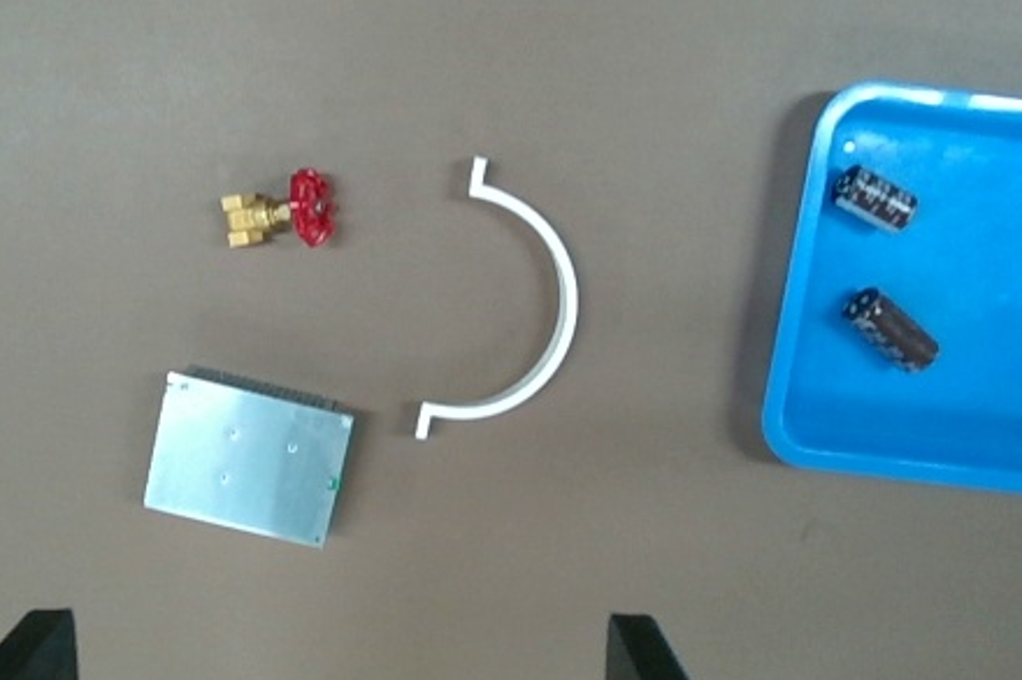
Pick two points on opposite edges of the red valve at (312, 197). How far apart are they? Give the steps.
True size ≈ 4.9 cm
Opposite edges: (312, 170), (312, 244)
Size in pixels = 244 − 170 = 74 px
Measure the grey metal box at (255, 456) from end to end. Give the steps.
True size ≈ 12.8 cm
Opposite edges: (159, 434), (340, 476)
Size in pixels = √((340 − 159)² + (476 − 434)²) = 186 px
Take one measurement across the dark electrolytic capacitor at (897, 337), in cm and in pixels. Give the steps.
True size ≈ 6.8 cm
Opposite edges: (855, 295), (926, 366)
Size in pixels = √((926 − 855)² + (366 − 295)²) = 100 px
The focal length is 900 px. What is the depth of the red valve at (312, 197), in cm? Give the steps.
Depth = focal length × true size / size in pixels = 900 × 4.9 / 74 = 59.6 cm
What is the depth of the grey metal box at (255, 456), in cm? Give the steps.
Depth = focal length × true size / size in pixels = 900 × 12.8 / 186 = 61.9 cm
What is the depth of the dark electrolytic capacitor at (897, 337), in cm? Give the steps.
Depth = focal length × true size / size in pixels = 900 × 6.8 / 100 = 61.2 cm
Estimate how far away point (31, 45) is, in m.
0.616
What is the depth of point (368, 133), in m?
0.622
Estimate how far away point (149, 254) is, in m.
0.638
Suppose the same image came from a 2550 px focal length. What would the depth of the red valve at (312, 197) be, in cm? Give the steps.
Depth = focal length × true size / size in pixels = 2550 × 4.9 / 74 = 168.9 cm
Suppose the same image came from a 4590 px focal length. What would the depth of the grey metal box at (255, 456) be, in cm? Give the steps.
Depth = focal length × true size / size in pixels = 4590 × 12.8 / 186 = 315.9 cm
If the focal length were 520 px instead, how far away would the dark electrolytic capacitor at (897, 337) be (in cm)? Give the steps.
Depth = focal length × true size / size in pixels = 520 × 6.8 / 100 = 35.4 cm
